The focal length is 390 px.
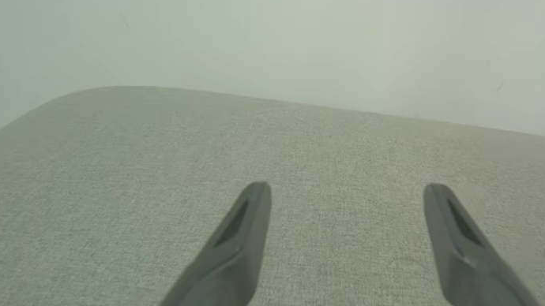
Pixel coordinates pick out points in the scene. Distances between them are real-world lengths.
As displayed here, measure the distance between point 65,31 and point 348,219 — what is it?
584mm

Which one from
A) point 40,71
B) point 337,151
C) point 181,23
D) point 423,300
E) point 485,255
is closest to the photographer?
point 485,255

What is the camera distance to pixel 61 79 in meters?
0.69

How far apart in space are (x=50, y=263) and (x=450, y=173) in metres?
0.29

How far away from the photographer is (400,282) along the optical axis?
0.21 meters

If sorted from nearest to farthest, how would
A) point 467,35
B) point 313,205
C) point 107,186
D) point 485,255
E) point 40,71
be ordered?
1. point 485,255
2. point 313,205
3. point 107,186
4. point 467,35
5. point 40,71

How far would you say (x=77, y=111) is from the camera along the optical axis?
16.52 inches

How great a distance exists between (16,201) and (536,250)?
35.6 centimetres

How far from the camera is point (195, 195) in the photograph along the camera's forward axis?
28.2cm

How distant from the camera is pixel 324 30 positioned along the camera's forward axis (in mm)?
577

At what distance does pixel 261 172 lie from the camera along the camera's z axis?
11.96 inches

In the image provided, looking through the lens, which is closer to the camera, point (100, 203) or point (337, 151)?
point (100, 203)

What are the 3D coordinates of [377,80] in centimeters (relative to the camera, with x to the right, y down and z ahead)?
(16.7, -11.6, 59.6)

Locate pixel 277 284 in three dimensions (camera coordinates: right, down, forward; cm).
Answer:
(0.3, 7.4, 21.2)

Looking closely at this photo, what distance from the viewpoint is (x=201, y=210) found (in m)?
0.27

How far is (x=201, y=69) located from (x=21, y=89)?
0.32m

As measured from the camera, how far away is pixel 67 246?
24.4 centimetres

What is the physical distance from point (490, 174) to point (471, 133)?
0.307ft

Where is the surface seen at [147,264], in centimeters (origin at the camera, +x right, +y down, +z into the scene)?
(-7.1, 6.5, 22.8)

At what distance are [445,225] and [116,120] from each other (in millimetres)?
363

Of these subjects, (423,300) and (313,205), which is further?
(313,205)

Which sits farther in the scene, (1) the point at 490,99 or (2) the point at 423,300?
(1) the point at 490,99

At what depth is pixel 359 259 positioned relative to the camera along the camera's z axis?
0.22 m
